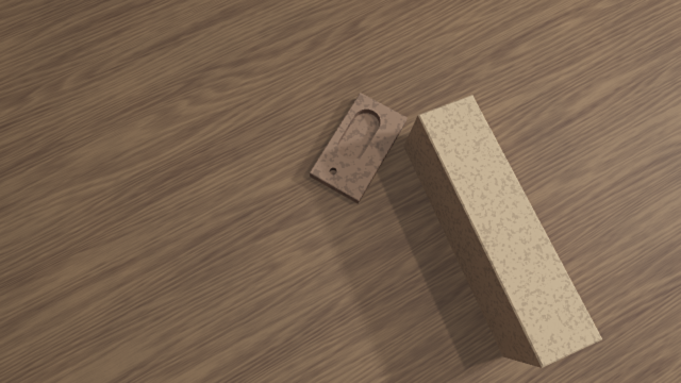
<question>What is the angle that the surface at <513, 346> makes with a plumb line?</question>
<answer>0°.</answer>
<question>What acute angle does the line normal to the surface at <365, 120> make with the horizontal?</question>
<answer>90°.</answer>
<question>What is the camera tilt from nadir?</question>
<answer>15°.</answer>
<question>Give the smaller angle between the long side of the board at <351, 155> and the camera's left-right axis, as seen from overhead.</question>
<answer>60°.</answer>
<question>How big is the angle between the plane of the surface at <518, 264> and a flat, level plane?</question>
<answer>0°.</answer>
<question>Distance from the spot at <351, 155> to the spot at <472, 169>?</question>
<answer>0.082 metres.</answer>
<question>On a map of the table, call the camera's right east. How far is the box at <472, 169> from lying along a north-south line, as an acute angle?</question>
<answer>27°.</answer>
